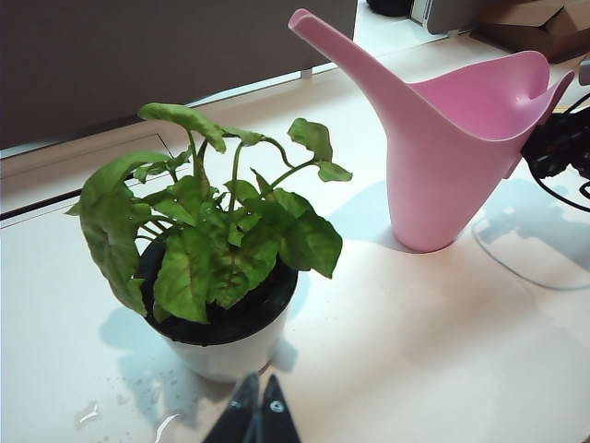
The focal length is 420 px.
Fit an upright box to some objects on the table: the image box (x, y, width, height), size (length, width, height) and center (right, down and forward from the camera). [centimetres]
- potted green plant: [68, 103, 284, 277]; [43.4, 16.8, 27.6]; [-11.1, -5.3, 42.2] cm

